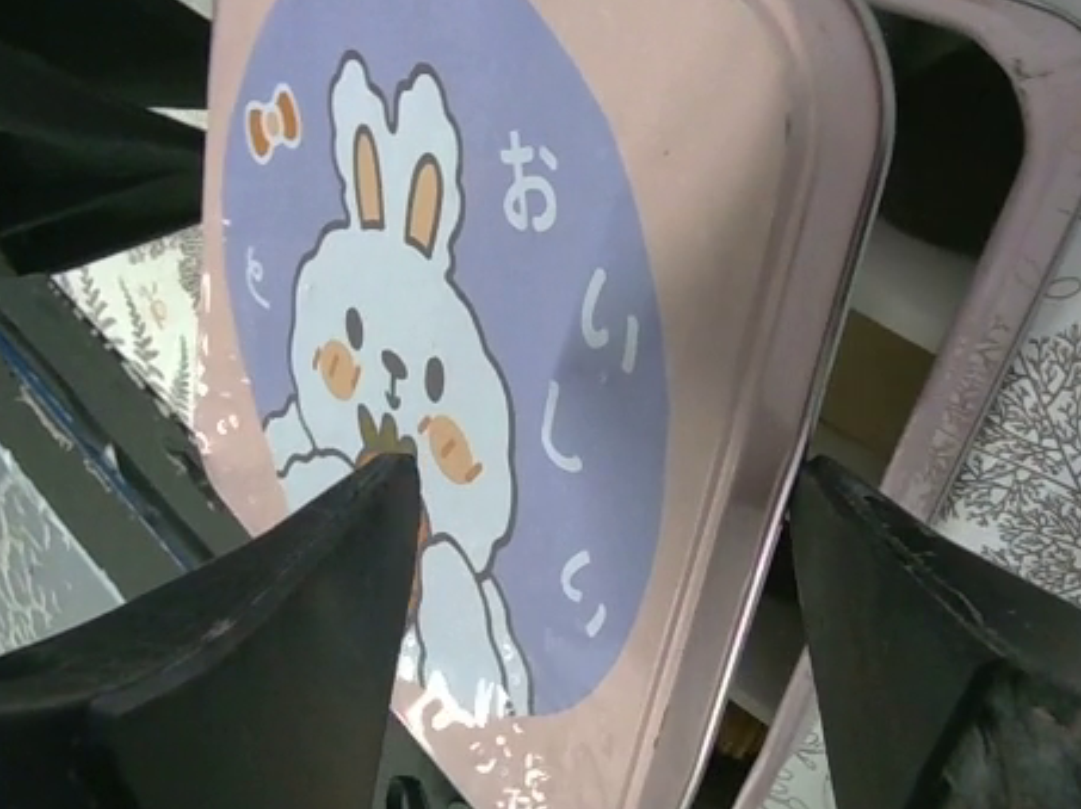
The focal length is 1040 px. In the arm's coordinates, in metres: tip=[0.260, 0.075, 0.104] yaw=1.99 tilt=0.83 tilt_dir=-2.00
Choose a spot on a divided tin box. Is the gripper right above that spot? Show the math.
Divided tin box: pixel (552, 120)
Going straight down, the gripper lands at: (643, 457)
Error right in the picture ≈ -0.022 m
Error up in the picture ≈ 0.049 m
Picture right, in the arm's axes = (cos(yaw), sin(yaw)) = (cos(1.99), sin(1.99)) = (-0.407, 0.913)
Picture up, in the arm's axes = (-sin(yaw), cos(yaw)) = (-0.913, -0.407)
Move = error right × picture right + error up × picture up = -0.022 × (-0.407, 0.913) + 0.049 × (-0.913, -0.407) = (-0.036, -0.040) m
Target = tip + move = (0.260, 0.075) + (-0.036, -0.040) = (0.224, 0.035) m
Length of the move = √((-0.036)² + (-0.040)²) = 0.054 m
Lined up (within 0.02 m)? 0.054 ≥ 0.02, so no
